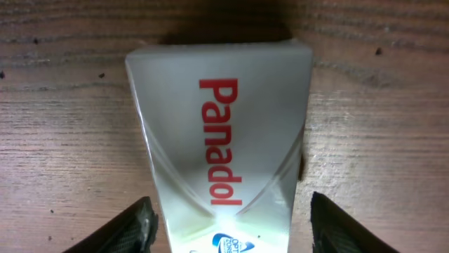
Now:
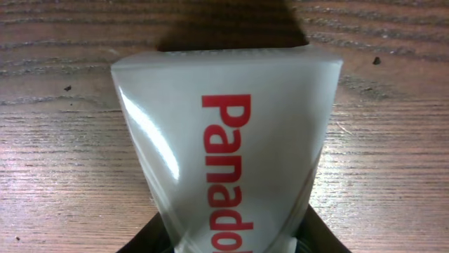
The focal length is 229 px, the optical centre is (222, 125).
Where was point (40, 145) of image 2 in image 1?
[75, 127]
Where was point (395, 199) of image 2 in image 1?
[394, 180]
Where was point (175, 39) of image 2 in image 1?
[197, 32]
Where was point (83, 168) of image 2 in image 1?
[111, 148]
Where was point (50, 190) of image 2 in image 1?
[81, 168]
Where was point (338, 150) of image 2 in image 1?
[342, 134]
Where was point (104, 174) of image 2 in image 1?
[130, 154]
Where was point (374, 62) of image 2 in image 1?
[376, 53]
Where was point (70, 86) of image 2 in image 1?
[103, 74]
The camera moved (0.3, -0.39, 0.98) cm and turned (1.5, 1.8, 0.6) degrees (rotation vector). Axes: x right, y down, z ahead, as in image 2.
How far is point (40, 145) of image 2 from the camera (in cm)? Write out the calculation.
In image 1: (75, 127)
Lens distortion: small
With the camera's turn undone = (75, 127) rotated by (-1.5, -1.8, -0.6) degrees = (65, 135)
Disparity in x = 65 - 40 = 25 px
Pixels from centre = 65 - 222 = -157 px
Depth = (focal length × move right - pixels from centre × move ahead) / disparity = (229 × 0.3 - (-157) × 0.98) / 25 = (68.7 - (-153.86)) / 25 = 222.56 / 25 = 8.9 cm
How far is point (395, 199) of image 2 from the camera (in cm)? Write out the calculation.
In image 1: (394, 180)
Lens distortion: small
With the camera's turn undone = (394, 180) rotated by (-1.5, -1.8, -0.6) degrees = (385, 183)
Disparity in y = 183 - 199 = -16 px
Pixels from centre = 183 - 125 = 58 px
Depth = (focal length × move down - pixels from centre × move ahead) / disparity = (229 × (-0.39) - 58 × 0.98) / (-16) = (-89.31 - 56.84) / (-16) = -146.15 / (-16) = 9.1 cm
